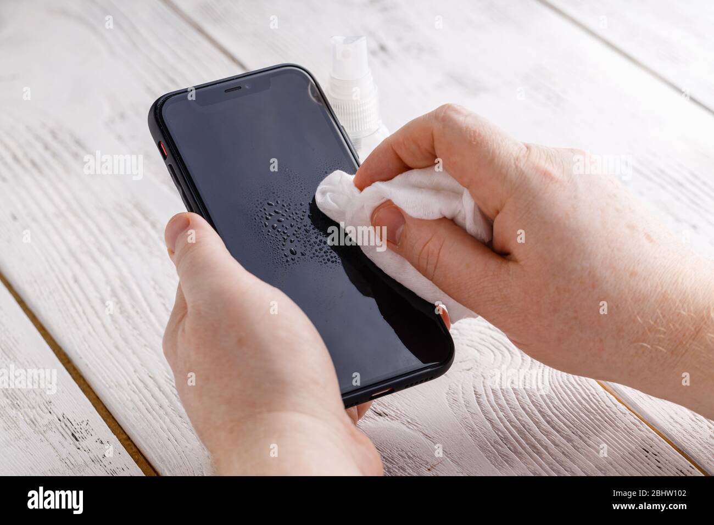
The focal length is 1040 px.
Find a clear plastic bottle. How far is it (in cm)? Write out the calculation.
Position in the image: (356, 94)
Endpoints: (342, 36), (366, 158)
Size in pixels = √((366 - 342)² + (158 - 36)²) = 124 px
True size ≈ 5.2 cm
Distance = focal length · true size / size in pixels = 1040 · 5.2 / 124 = 43.6 cm
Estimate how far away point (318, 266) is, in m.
0.398
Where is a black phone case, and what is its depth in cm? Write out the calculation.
Position in the image: (200, 209)
Endpoints: (168, 95), (408, 386)
Size in pixels = √((408 - 168)² + (386 - 95)²) = 377 px
True size ≈ 14.6 cm
Distance = focal length · true size / size in pixels = 1040 · 14.6 / 377 = 40.3 cm
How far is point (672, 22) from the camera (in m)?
0.519
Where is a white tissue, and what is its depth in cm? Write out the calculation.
Position in the image: (414, 204)
Endpoints: (325, 178), (487, 240)
Size in pixels = √((487 - 325)² + (240 - 178)²) = 173 px
True size ≈ 6.4 cm
Distance = focal length · true size / size in pixels = 1040 · 6.4 / 173 = 38.5 cm
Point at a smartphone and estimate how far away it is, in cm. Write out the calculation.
Position in the image: (283, 223)
Endpoints: (200, 87), (411, 384)
Size in pixels = √((411 - 200)² + (384 - 87)²) = 364 px
True size ≈ 14.1 cm
Distance = focal length · true size / size in pixels = 1040 · 14.1 / 364 = 40.3 cm
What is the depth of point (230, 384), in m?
0.330
